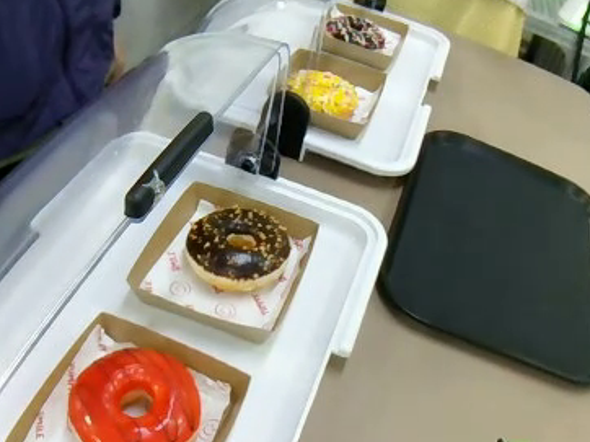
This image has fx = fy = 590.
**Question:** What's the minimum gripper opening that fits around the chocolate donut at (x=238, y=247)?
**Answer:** around 9 cm

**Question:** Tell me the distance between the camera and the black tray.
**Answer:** around 61 cm

